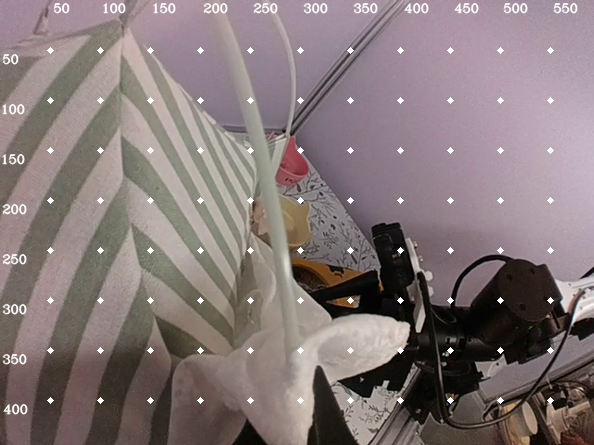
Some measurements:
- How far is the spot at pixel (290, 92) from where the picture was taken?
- 80.8 centimetres
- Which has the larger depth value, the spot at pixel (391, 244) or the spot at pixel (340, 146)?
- the spot at pixel (340, 146)
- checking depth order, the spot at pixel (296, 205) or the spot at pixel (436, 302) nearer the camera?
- the spot at pixel (296, 205)
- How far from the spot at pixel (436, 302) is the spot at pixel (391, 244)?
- 64.4 centimetres
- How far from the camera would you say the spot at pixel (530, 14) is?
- 48.8 centimetres
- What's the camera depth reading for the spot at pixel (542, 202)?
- 56.2 centimetres
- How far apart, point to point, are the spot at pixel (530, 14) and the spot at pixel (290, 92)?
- 66.0 centimetres
